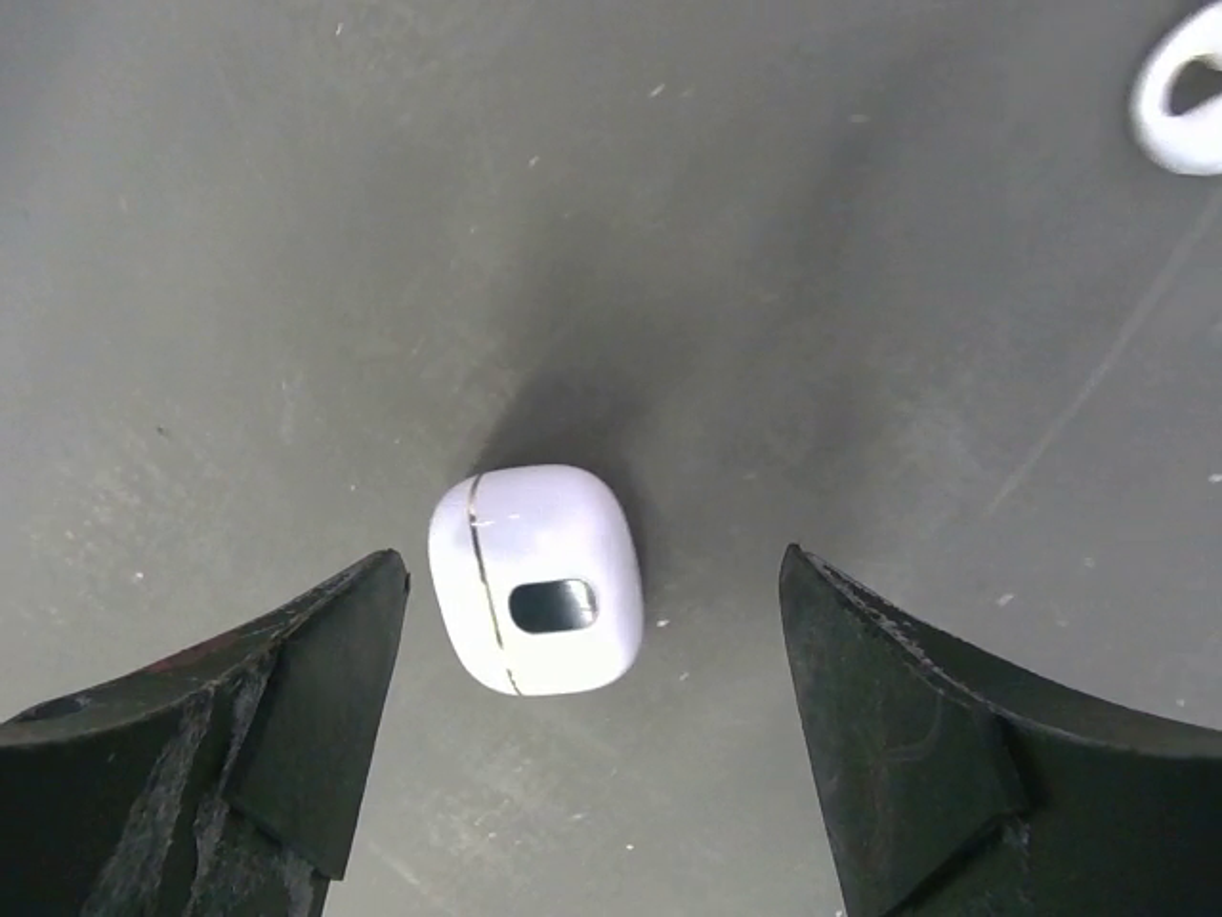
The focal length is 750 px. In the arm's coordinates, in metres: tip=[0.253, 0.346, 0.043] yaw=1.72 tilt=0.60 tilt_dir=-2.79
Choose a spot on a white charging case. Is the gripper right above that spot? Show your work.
White charging case: pixel (531, 558)
Where the gripper would land: (597, 551)
Error right in the picture: about -0.013 m
Error up in the picture: about -0.001 m
Picture right, in the arm's axes = (cos(yaw), sin(yaw)) = (cos(1.72), sin(1.72)) = (-0.149, 0.989)
Picture up, in the arm's axes = (-sin(yaw), cos(yaw)) = (-0.989, -0.149)
Move = error right * picture right + error up * picture up = -0.013 * (-0.149, 0.989) + (-0.001) * (-0.989, -0.149) = (0.003, -0.013) m
Target = tip + move = (0.253, 0.346) + (0.003, -0.013) = (0.256, 0.333) m
Length of the move = sqrt(0.003^2 + (-0.013)^2) = 0.013 m
Lined up (within 0.02 m)? 0.013 < 0.02, so yes
